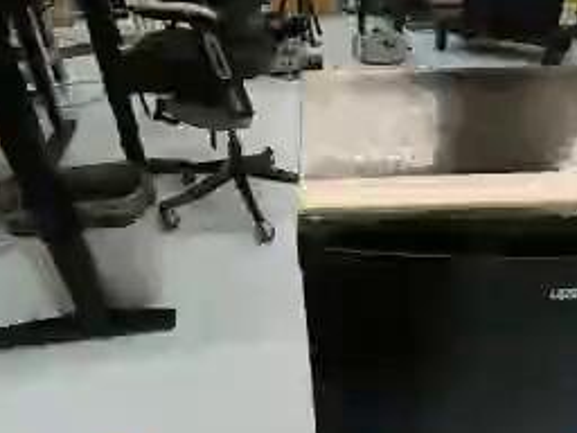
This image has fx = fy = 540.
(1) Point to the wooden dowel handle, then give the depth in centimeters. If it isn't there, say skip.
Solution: skip
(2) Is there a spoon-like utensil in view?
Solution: no
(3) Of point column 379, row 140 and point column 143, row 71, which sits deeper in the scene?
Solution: point column 143, row 71
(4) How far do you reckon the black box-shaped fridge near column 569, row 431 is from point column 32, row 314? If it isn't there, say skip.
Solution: 142 centimetres
